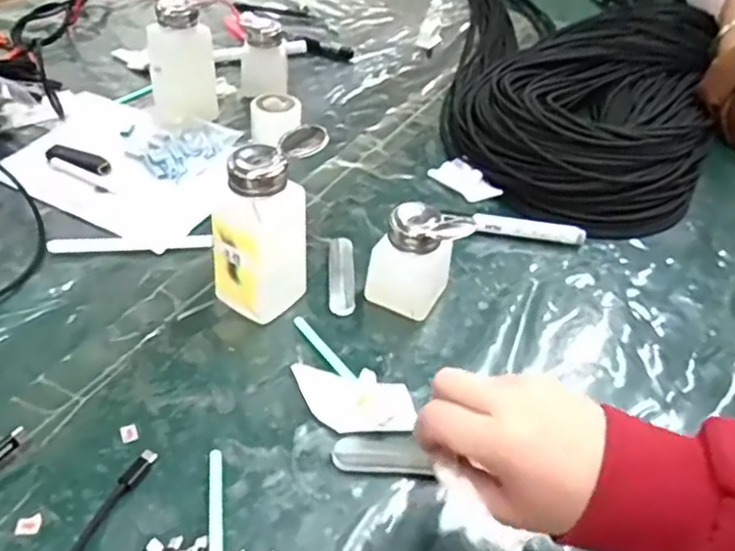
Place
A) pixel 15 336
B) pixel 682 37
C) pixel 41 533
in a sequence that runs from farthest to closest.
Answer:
pixel 682 37 → pixel 15 336 → pixel 41 533

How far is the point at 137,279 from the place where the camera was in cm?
52.1

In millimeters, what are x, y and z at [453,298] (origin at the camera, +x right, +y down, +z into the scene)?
(70, 19, 543)

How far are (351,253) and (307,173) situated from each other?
0.496 ft

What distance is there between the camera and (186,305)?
1.647ft

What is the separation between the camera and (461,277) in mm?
558

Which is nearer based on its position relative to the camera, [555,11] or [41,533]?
[41,533]

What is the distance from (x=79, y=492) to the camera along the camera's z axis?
15.02 inches

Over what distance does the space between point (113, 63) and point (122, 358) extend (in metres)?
0.498

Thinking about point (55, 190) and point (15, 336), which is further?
point (55, 190)

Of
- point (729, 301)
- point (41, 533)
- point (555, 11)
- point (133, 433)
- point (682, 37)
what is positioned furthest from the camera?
point (555, 11)

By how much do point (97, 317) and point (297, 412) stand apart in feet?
0.569

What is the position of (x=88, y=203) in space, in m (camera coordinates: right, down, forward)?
(-0.253, -0.065, 0.592)

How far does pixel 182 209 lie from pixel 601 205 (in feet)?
1.260

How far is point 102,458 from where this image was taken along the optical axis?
401 millimetres

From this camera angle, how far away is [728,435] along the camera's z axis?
0.312 metres

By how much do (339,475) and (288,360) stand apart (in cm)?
9.9

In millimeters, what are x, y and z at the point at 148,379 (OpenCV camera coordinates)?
(-150, 71, 448)

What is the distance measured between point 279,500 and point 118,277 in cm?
23.7

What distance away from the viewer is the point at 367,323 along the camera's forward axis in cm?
50.8

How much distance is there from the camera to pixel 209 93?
2.295ft

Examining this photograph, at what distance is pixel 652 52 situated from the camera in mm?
832

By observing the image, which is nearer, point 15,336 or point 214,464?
point 214,464
